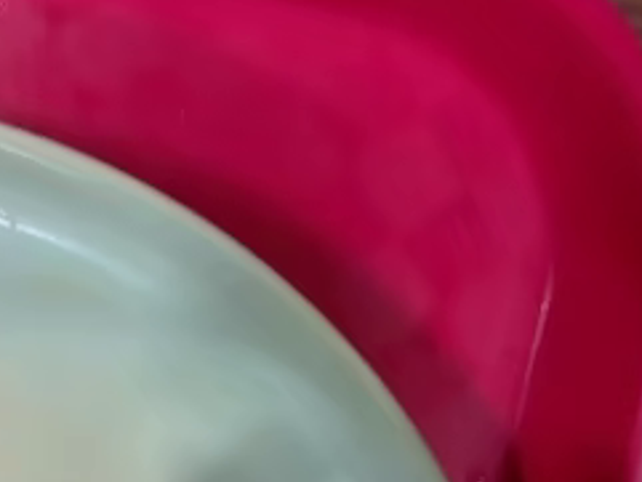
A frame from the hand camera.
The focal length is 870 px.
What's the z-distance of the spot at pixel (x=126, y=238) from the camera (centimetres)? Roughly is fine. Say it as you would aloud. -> twelve centimetres
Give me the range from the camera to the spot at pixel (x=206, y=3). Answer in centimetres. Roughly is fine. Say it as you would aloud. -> twelve centimetres
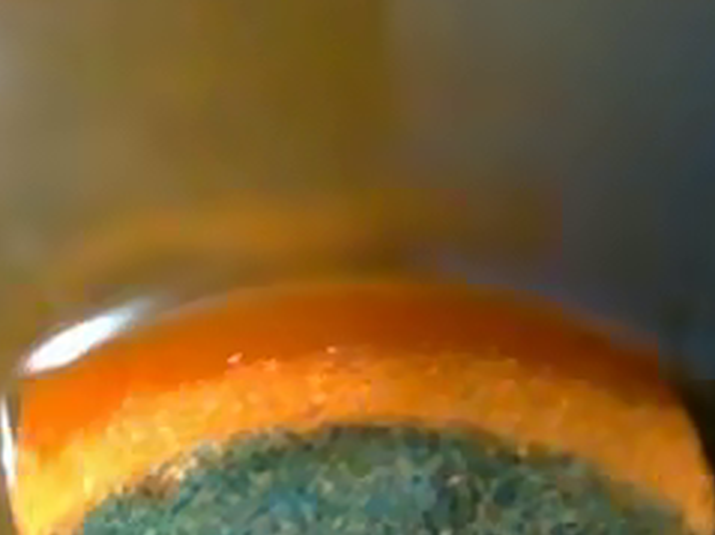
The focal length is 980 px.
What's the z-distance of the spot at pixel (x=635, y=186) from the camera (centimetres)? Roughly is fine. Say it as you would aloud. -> nine centimetres
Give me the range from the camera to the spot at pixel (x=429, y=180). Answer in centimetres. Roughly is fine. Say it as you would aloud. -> eight centimetres
